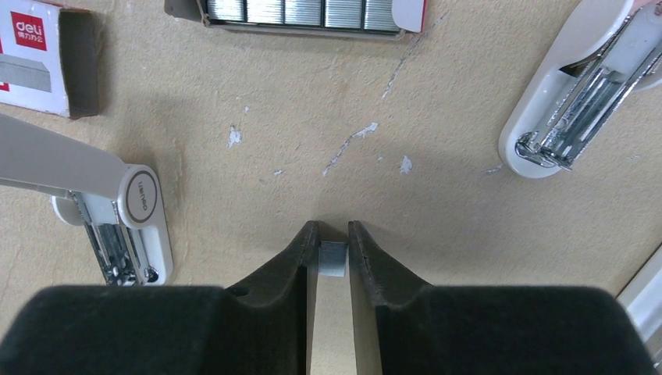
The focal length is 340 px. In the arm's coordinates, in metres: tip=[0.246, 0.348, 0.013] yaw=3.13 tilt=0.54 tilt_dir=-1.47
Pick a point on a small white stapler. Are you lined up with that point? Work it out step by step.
Small white stapler: pixel (104, 191)
Where the gripper would land: (334, 225)
Offset right in the image ≈ -0.076 m
Offset up in the image ≈ 0.026 m
Image right, in the arm's axes = (cos(yaw), sin(yaw)) = (cos(3.13), sin(3.13)) = (-1.000, 0.012)
Image up, in the arm's axes = (-sin(yaw), cos(yaw)) = (-0.012, -1.000)
Move = offset right × image right + offset up × image up = -0.076 × (-1.000, 0.012) + 0.026 × (-0.012, -1.000) = (0.076, -0.027) m
New position = tip + move = (0.246, 0.348) + (0.076, -0.027) = (0.322, 0.321) m
Distance to move = √(0.076² + (-0.027)²) = 0.081 m
Lined up (within 0.02 m)? 0.081 ≥ 0.02, so no
